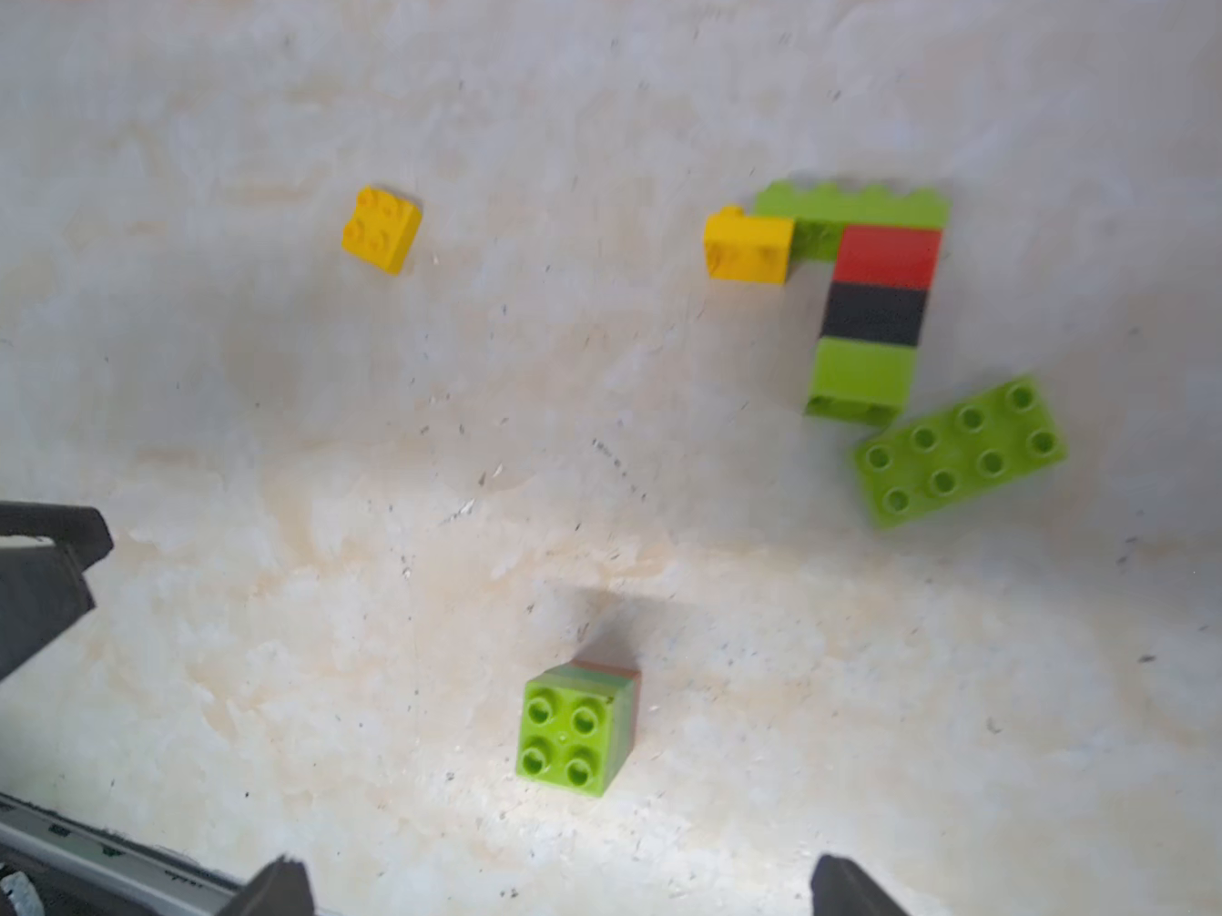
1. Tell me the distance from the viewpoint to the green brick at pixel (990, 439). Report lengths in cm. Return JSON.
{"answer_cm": 22}
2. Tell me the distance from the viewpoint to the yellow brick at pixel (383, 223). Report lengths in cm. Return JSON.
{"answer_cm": 30}
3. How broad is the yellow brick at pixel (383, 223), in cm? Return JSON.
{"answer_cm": 3}
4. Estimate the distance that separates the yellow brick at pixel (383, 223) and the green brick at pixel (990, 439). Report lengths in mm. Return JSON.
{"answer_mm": 275}
